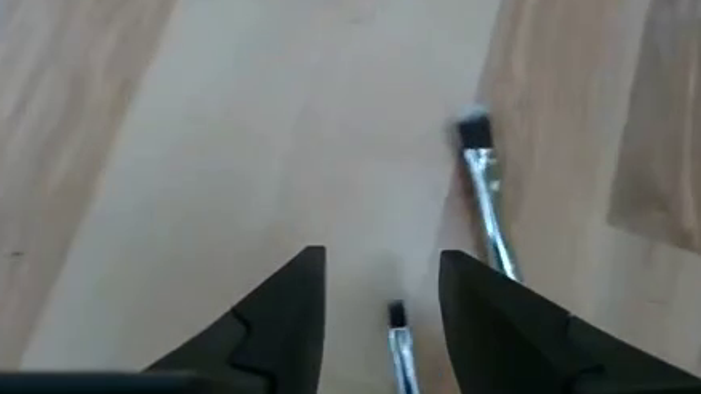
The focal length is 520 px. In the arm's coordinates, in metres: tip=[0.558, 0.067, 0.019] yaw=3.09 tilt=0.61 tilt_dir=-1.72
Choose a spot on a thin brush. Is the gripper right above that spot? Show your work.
Thin brush: at (402, 345)
Where the gripper would land: (369, 276)
Offset right in the image ~ 0.008 m
Offset up in the image ~ -0.017 m
Image right, in the arm's axes = (cos(yaw), sin(yaw)) = (cos(3.09), sin(3.09)) = (-0.999, 0.052)
Image up, in the arm's axes = (-sin(yaw), cos(yaw)) = (-0.052, -0.999)
Move = offset right * image right + offset up * image up = 0.008 * (-0.999, 0.052) + (-0.017) * (-0.052, -0.999) = (-0.007, 0.017) m
New position = tip + move = (0.558, 0.067) + (-0.007, 0.017) = (0.551, 0.084) m
Length of the move = sqrt((-0.007)**2 + 0.017**2) = 0.018 m
Lined up (within 0.02 m)? 0.018 < 0.02, so yes
